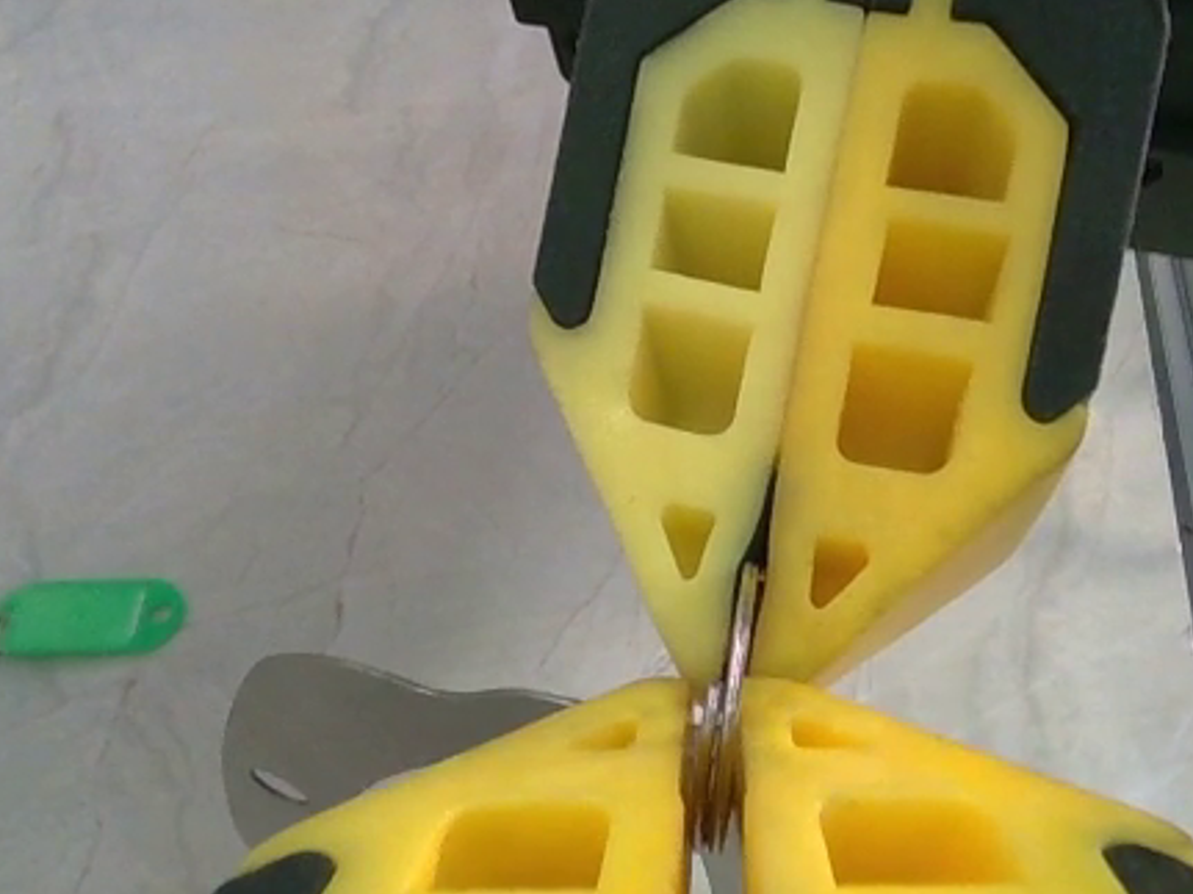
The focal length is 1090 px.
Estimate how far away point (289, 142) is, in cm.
46.2
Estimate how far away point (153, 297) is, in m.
0.39
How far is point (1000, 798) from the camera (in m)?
0.07
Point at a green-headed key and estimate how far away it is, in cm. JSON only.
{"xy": [84, 621], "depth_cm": 28.8}
